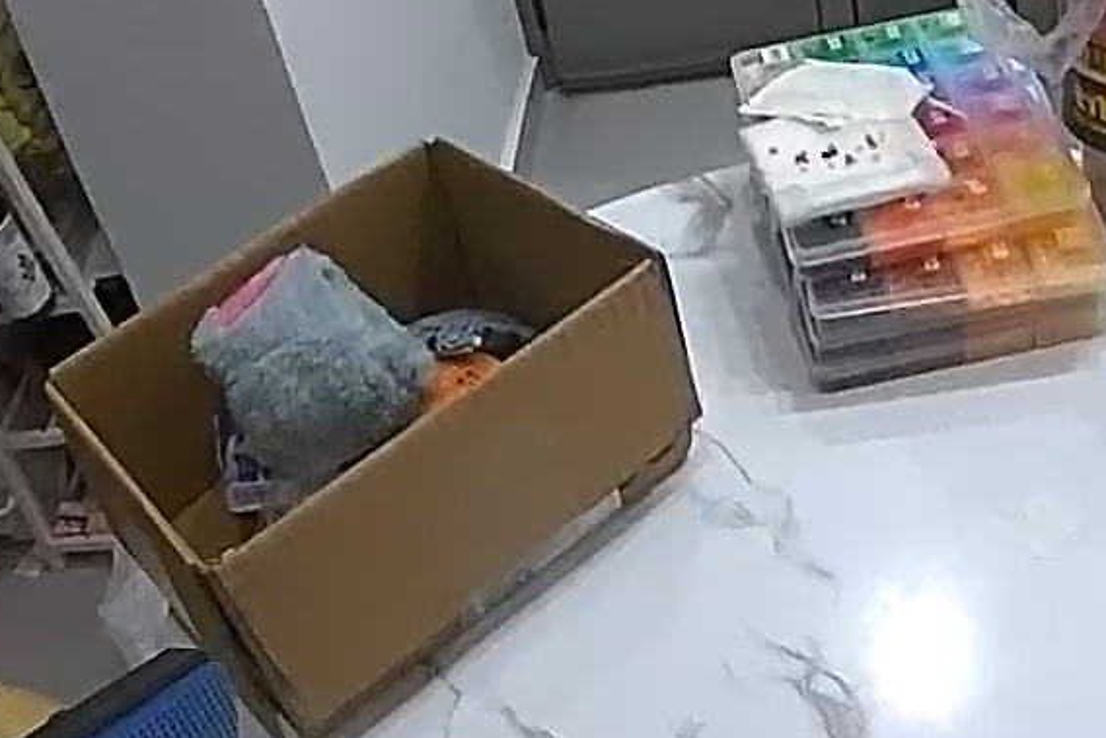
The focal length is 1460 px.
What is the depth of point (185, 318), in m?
0.567
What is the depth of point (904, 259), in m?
0.592
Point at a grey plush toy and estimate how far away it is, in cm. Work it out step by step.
Position in the image: (316, 369)
Edges: (234, 426), (382, 309)
Apparent span = sqrt((382 - 234)^2 + (426 - 309)^2) = 189 px
Actual span ≈ 7.1 cm
Depth = focal length * actual span / apparent span = 1460 * 7.1 / 189 = 54.8 cm
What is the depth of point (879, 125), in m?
0.635
